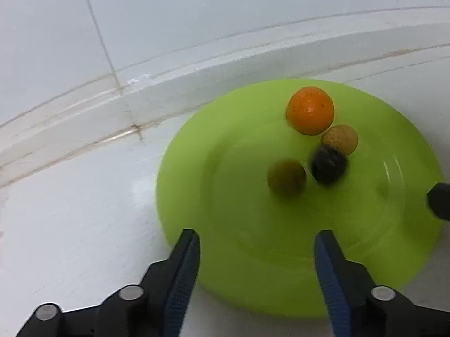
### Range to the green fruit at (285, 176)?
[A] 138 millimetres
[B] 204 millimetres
B

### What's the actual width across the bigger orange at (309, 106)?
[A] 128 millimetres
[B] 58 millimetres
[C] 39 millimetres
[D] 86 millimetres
C

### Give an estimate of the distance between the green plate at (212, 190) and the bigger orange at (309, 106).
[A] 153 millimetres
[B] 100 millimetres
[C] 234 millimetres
B

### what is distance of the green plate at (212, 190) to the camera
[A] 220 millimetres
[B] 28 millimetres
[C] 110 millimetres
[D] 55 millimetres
A

